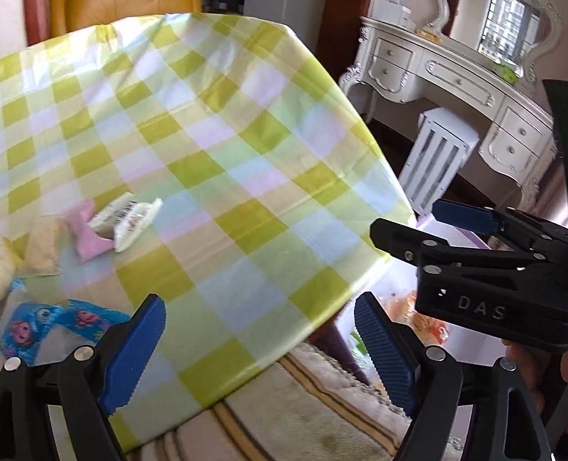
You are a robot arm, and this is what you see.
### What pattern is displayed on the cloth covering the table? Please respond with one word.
Checkered

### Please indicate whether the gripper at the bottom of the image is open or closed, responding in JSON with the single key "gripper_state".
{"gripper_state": "open"}

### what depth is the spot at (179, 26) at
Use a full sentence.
Measured from the camera, the spot at (179, 26) is 42.6 centimeters away.

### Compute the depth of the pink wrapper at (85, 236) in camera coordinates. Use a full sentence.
The camera is separated from the pink wrapper at (85, 236) by 20.0 centimeters.

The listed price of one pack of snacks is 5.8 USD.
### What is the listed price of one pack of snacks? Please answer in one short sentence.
The listed price of one pack of snacks is 5.8 USD.

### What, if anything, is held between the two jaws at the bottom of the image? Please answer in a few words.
Nothing is being held.

